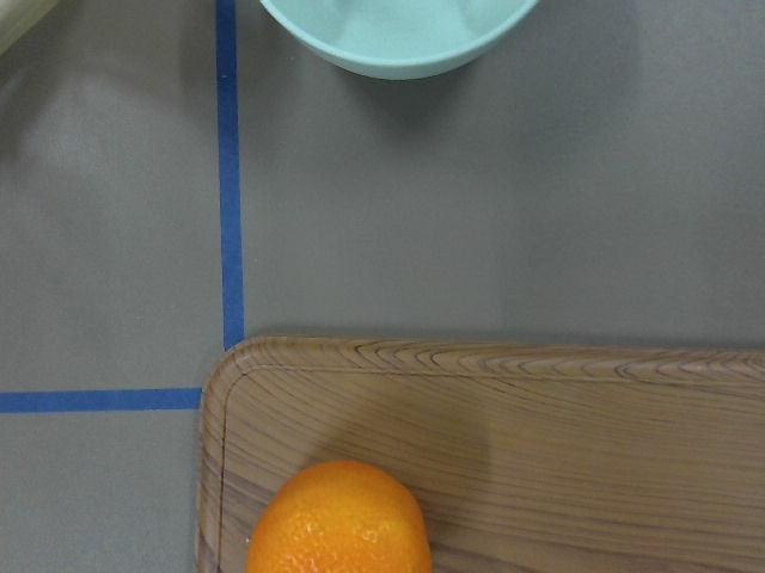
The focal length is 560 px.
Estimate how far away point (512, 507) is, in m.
0.242
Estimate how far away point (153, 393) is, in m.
0.266
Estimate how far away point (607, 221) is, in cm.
26.0
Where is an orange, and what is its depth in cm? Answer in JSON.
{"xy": [337, 519], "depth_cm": 19.9}
